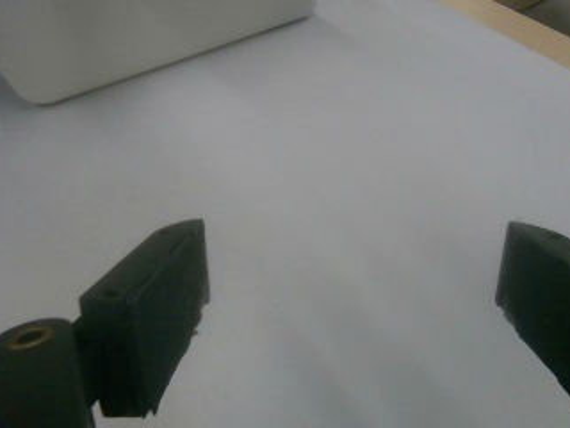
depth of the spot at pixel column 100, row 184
0.256 meters.
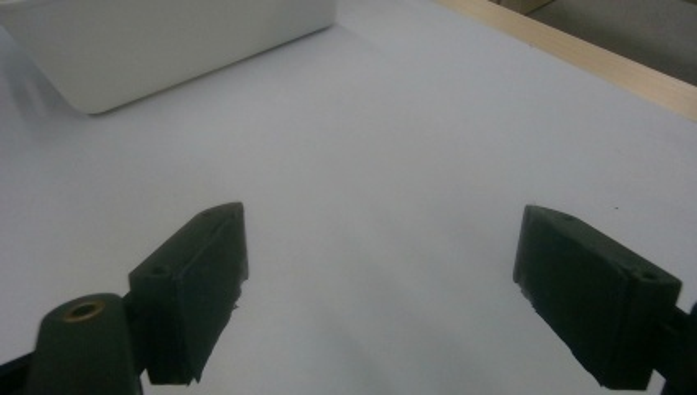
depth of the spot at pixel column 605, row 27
1.722 meters.
